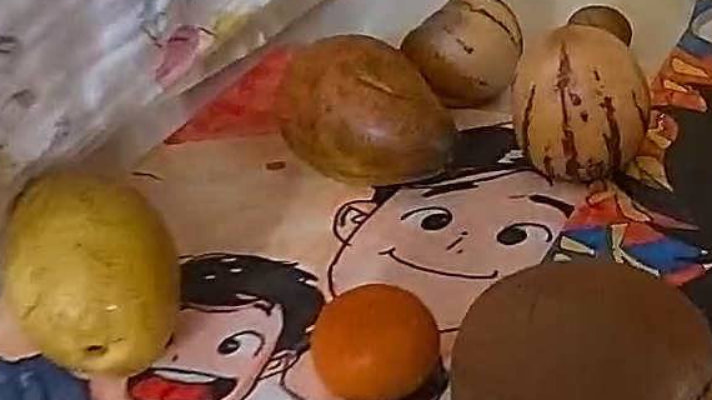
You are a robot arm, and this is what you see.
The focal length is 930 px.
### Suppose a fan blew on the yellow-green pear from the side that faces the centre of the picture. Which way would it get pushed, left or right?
left

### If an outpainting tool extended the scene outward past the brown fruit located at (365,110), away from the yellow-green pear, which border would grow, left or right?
right

